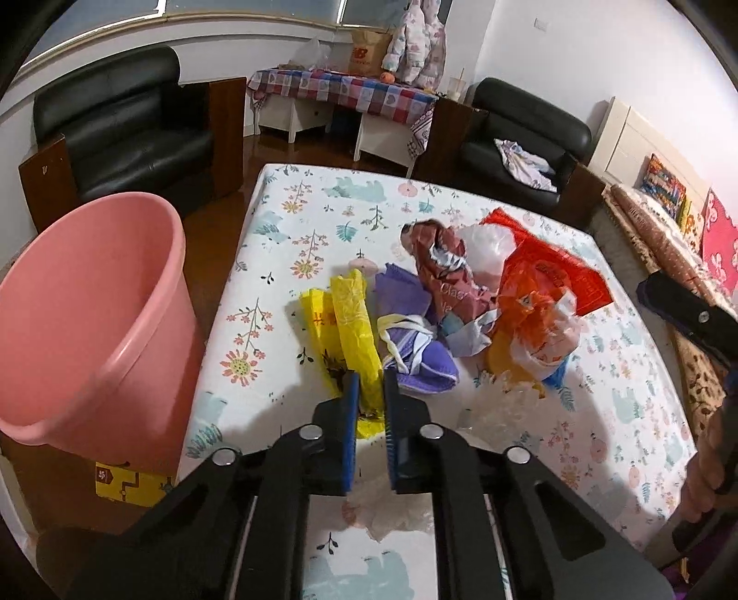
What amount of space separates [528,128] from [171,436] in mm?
1945

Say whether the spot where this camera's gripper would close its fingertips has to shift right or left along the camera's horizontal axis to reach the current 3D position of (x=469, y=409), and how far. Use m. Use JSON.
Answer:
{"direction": "right", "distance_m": 0.060}

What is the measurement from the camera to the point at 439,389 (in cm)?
14.2

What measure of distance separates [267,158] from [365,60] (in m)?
0.896

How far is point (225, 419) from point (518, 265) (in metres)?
0.196

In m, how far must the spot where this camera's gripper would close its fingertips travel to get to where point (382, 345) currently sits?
0.034

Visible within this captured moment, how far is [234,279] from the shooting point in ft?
0.569

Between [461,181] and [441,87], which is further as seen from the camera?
[441,87]

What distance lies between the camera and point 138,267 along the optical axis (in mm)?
217

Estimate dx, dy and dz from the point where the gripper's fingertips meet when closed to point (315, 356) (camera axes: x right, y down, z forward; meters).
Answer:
(-0.032, -0.005, 0.030)

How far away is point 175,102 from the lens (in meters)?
0.745

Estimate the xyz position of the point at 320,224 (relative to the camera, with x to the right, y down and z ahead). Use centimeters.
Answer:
(-4.4, -7.0, 24.3)

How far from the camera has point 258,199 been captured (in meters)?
0.262

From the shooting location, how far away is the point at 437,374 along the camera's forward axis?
0.142 meters

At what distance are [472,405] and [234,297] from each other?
162 millimetres

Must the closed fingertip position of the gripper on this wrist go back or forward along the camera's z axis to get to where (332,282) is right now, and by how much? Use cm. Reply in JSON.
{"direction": "forward", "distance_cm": 2.9}

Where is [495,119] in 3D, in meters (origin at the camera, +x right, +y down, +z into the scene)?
(0.748, -1.104, 1.322)

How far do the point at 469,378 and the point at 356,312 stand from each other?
0.286 ft

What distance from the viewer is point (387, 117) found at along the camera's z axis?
1274 mm

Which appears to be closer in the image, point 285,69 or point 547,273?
point 547,273

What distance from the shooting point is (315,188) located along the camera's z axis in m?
0.276

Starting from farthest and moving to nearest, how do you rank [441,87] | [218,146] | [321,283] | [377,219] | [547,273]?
1. [441,87]
2. [218,146]
3. [377,219]
4. [321,283]
5. [547,273]

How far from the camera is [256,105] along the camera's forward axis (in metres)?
1.527

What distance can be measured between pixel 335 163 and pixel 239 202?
684 mm

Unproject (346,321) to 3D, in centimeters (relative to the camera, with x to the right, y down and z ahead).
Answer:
(-1.2, 0.9, 14.3)

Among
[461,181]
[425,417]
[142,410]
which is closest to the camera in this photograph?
[425,417]

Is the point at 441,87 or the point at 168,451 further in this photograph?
the point at 441,87
